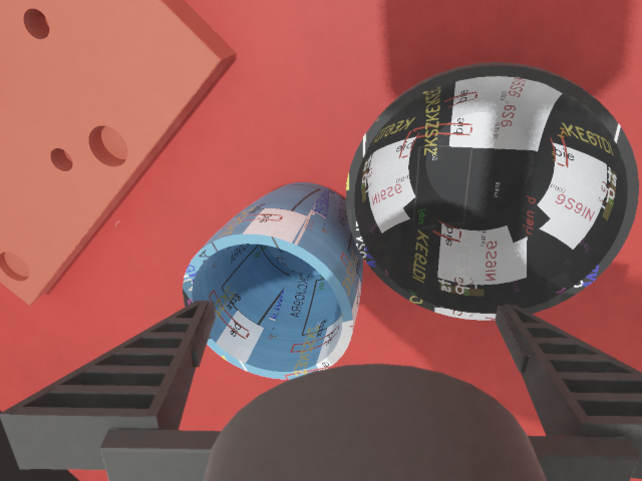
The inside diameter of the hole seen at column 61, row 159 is 11 millimetres.
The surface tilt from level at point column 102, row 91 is 0 degrees.
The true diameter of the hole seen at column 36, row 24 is 12 millimetres.
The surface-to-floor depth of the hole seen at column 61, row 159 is 10 millimetres.
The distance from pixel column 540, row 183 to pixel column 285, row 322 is 119 millimetres.
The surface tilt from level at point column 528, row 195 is 42 degrees.
